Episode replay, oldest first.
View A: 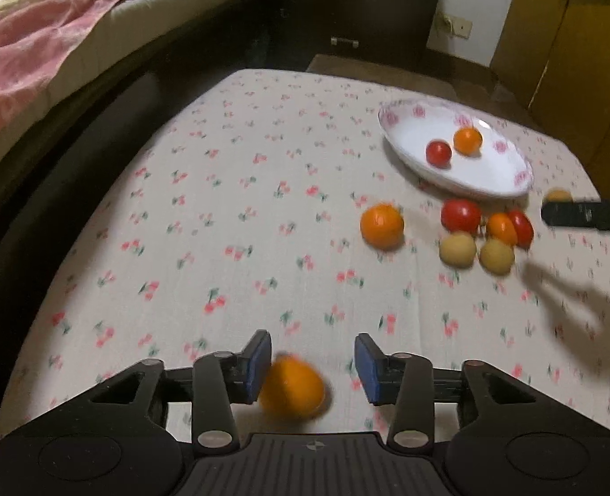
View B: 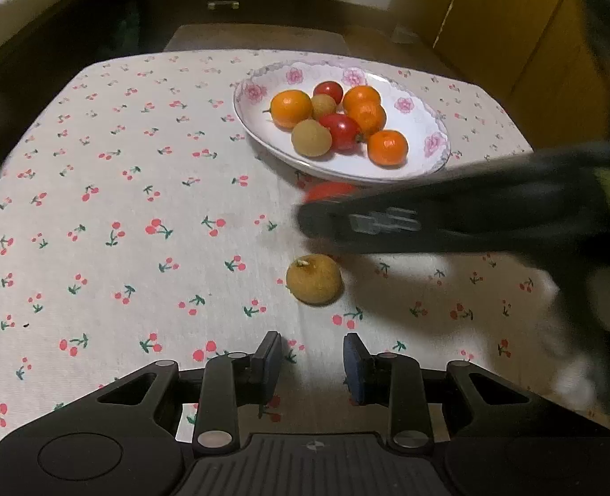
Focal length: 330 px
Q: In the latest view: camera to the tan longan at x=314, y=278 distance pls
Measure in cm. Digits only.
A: 18.1
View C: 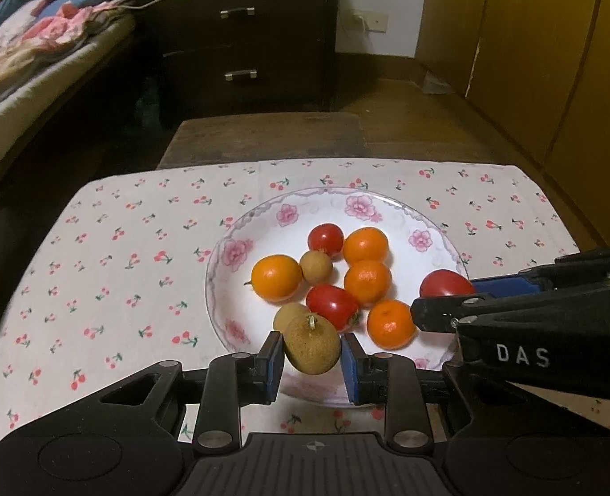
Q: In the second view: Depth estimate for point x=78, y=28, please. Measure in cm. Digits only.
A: 41.5
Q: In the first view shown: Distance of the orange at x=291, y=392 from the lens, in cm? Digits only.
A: 15.7
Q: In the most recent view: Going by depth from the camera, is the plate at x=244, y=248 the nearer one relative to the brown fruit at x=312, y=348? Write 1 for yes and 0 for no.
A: 0
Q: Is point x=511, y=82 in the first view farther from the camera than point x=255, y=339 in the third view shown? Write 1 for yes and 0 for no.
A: 1
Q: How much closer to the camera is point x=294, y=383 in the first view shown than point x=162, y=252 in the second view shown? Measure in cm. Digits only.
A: 3.6
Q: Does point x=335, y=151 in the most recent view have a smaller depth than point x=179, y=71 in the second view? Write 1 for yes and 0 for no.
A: 0
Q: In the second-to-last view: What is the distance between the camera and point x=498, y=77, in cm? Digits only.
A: 75.6
